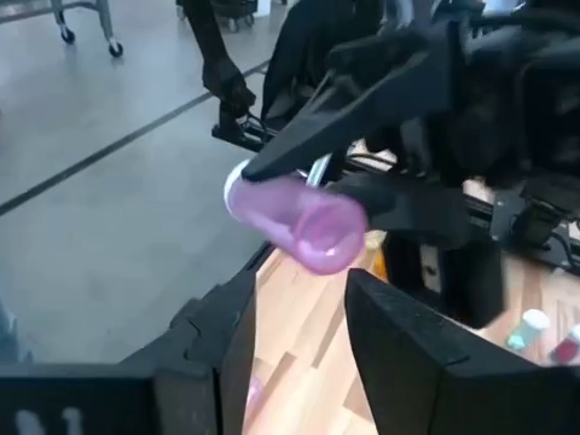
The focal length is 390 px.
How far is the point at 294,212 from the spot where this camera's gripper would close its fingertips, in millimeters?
24

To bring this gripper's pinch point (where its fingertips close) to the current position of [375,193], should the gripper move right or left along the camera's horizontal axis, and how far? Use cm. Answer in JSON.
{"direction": "right", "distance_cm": 3.2}

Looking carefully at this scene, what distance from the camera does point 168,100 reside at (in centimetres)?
271.6

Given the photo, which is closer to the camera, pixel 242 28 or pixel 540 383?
pixel 540 383

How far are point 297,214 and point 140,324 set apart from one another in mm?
1446

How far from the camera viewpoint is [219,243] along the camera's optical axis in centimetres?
175.3

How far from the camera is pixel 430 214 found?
16.5 centimetres

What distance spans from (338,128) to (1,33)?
4.306 meters

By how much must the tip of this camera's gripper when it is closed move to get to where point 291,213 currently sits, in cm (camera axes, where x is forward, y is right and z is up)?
(1.2, -0.3, 2.1)

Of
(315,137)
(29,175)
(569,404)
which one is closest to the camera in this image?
(569,404)

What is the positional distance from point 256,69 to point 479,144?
3.360 meters

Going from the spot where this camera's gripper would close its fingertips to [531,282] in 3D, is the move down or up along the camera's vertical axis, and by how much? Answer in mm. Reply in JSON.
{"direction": "down", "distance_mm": 85}

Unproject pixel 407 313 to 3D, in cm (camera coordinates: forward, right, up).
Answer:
(7.8, 2.3, -1.9)

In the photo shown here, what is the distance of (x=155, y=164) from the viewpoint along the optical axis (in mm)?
2135

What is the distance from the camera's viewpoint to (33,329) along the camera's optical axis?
1320 millimetres

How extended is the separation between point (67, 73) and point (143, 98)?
72.3cm

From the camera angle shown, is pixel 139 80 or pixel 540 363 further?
pixel 139 80

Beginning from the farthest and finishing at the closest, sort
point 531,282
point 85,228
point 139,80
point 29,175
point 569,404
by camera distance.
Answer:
point 139,80, point 29,175, point 85,228, point 531,282, point 569,404

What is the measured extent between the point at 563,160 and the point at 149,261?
5.389 ft

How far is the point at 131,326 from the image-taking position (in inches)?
54.43

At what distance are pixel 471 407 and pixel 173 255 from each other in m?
1.701

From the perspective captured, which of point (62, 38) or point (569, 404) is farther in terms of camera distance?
point (62, 38)

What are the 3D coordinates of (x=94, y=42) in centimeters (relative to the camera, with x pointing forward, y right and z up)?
(335.0, -173.9, 155.3)

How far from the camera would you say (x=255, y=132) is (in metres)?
0.853

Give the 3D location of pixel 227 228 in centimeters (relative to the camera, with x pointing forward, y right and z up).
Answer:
(182.7, -29.7, -5.4)

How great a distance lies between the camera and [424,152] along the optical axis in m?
0.178

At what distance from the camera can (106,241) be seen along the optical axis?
1671mm
